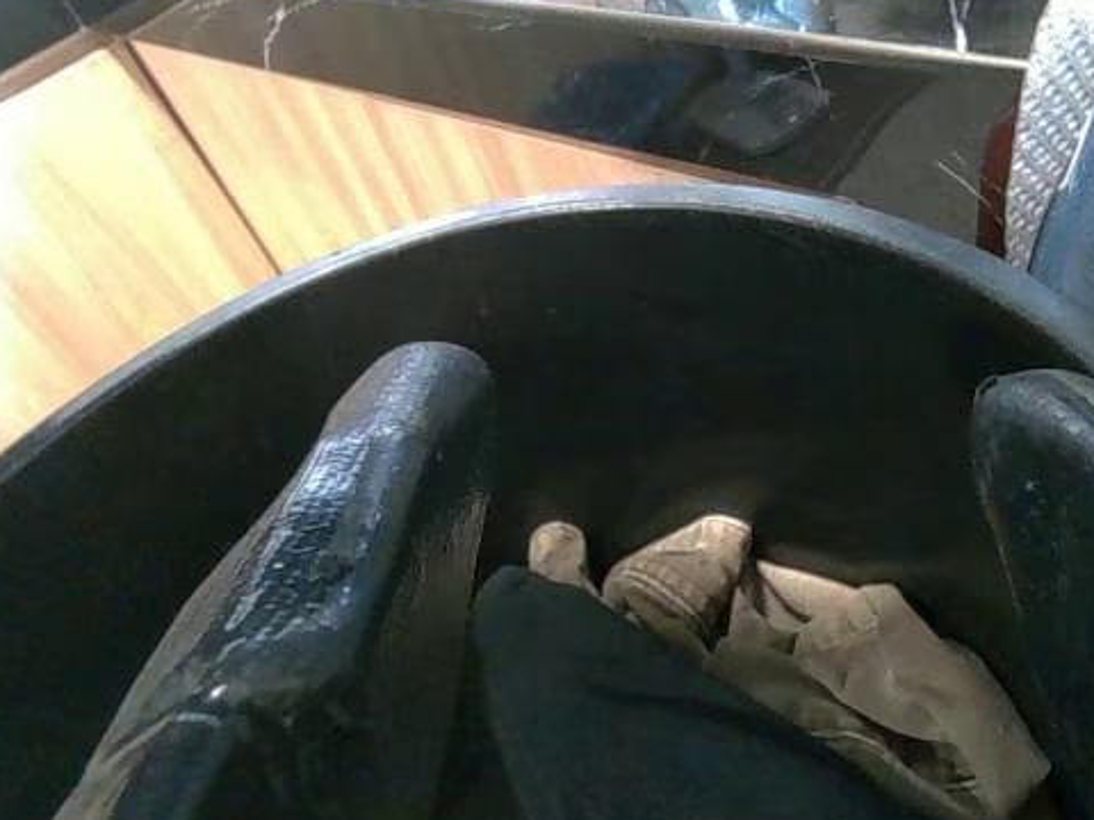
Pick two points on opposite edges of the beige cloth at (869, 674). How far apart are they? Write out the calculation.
Physical span ≈ 13.2 cm
Opposite edges: (666, 538), (1036, 787)
Span in the image = √((1036 - 666)² + (787 - 538)²) = 446 px
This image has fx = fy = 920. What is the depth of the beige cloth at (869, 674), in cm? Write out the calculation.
Distance = focal length × physical span / span in the image = 920 × 13.2 / 446 = 27.2 cm
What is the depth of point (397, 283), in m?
0.254
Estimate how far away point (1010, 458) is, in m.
0.092
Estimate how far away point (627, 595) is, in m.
0.302
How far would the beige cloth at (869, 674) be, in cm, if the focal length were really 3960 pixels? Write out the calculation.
Distance = focal length × physical span / span in the image = 3960 × 13.2 / 446 = 117.2 cm
